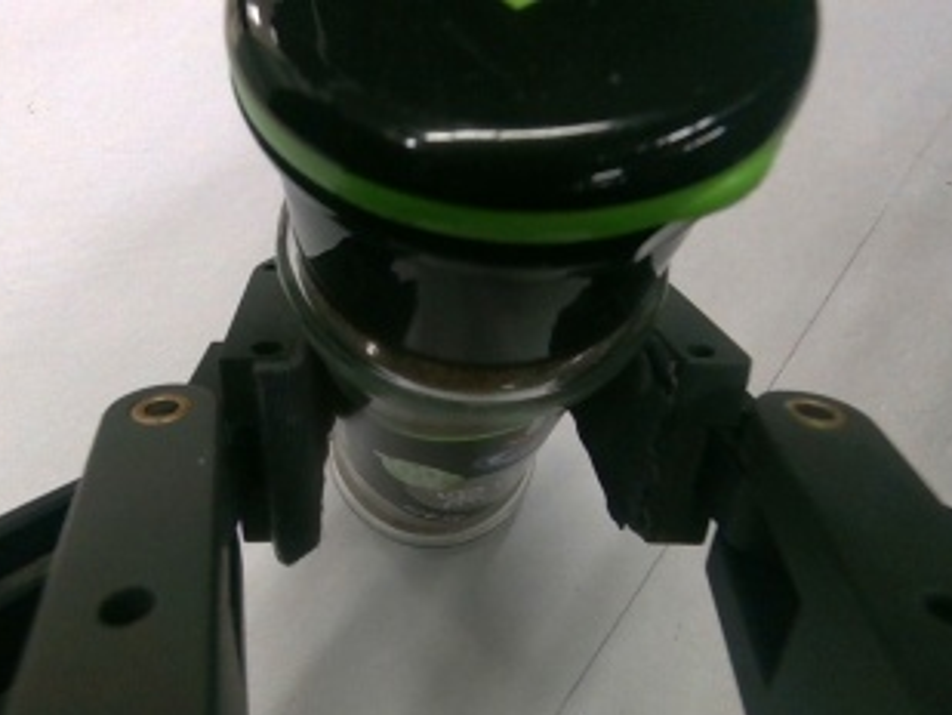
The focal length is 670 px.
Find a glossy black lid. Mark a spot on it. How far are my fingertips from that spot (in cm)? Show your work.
Where the fingertips would meet: at (436, 341), depth ≈ 10.8 cm
Glossy black lid: at (472, 106), depth ≈ 3.7 cm
Ahead = object depth - fingertip depth = 3.7 - 10.8 = -7.1 cm
Right of the fingertips ≈ -0.1 cm
Down from the fingertips ≈ -1.0 cm
Total distance = √(ahead² + right² + down²) = √((-7.1)² + (-0.1)² + (-1.0)²) = 7.2 cm
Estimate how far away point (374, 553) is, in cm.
13.3
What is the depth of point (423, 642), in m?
0.13
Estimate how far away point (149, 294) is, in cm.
15.7
